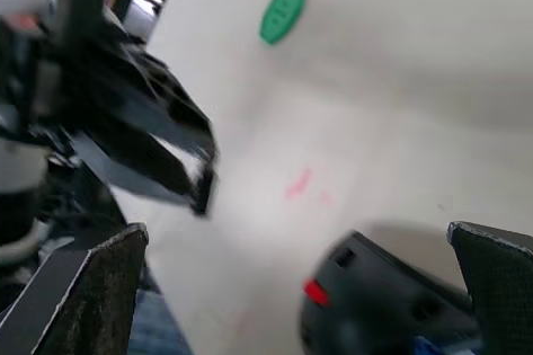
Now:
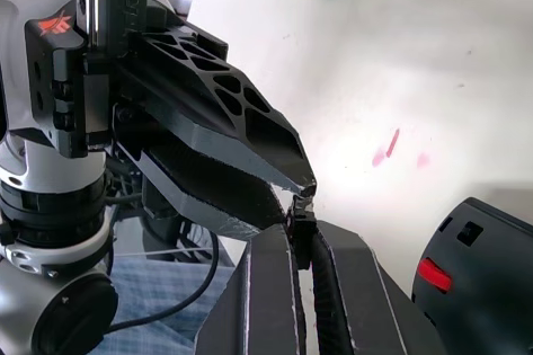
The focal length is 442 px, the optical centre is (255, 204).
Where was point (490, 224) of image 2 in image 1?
[360, 251]
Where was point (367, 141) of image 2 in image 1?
[285, 176]
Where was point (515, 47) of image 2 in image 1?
[401, 110]
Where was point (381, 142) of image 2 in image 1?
[295, 178]
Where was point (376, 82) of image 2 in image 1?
[298, 126]
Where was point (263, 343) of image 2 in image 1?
moved
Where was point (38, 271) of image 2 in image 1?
out of view
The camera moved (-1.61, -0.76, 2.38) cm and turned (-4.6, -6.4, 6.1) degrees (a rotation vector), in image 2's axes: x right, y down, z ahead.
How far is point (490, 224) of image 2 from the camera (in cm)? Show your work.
Match in image 1: (360, 251)
Lens distortion: small
Without the rotation = (360, 251) rotated by (4.6, 6.4, -6.1) degrees = (416, 202)
Shift in x = 416 - 490 = -74 px
Pixels from centre = 416 - 255 = 161 px
Depth = (focal length · move right - pixels from centre · move ahead) / shift = (442 · (-1.61) - 161 · 2.38) / (-74) = (-711.62 - 383.18) / (-74) = -1094.8 / (-74) = 14.8 cm
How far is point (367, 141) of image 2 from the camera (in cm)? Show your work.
Match in image 1: (285, 176)
Lens distortion: small
Without the rotation = (285, 176) rotated by (4.6, 6.4, -6.1) degrees = (330, 134)
Shift in x = 330 - 367 = -37 px
Pixels from centre = 330 - 255 = 75 px
Depth = (focal length · move right - pixels from centre · move ahead) / shift = (442 · (-1.61) - 75 · 2.38) / (-37) = (-711.62 - 178.5) / (-37) = -890.12 / (-37) = 24.1 cm
